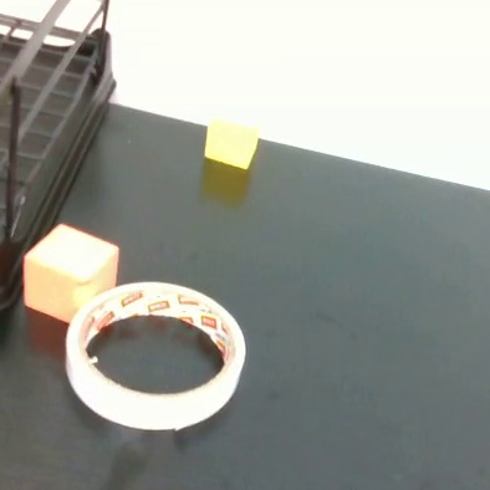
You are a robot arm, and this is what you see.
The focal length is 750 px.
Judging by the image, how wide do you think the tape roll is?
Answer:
Something like 92 mm.
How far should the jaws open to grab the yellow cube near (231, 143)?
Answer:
Approximately 38 mm.
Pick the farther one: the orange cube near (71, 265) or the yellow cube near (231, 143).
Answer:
It's the yellow cube.
